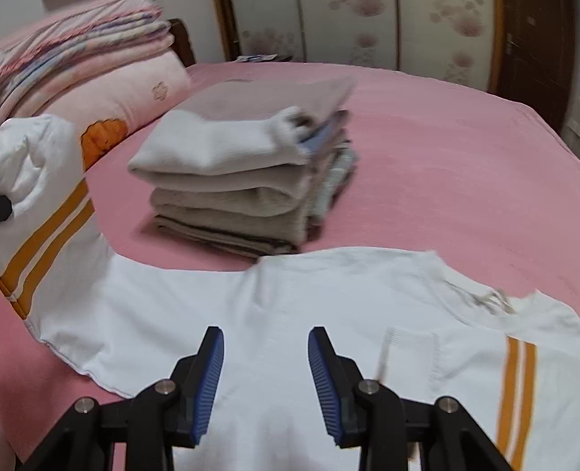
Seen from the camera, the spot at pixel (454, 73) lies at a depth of 1471 millimeters.
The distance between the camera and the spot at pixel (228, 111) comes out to 324 millimeters.
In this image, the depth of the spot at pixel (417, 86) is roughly 937 millimeters.
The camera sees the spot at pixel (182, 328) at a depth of 251 millimeters.
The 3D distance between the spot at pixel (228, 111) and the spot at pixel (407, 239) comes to 280 millimeters.
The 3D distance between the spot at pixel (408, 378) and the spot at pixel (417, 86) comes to 1130 millimeters.
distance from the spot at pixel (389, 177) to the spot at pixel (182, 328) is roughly 381 millimeters
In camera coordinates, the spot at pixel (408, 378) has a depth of 204 millimeters.
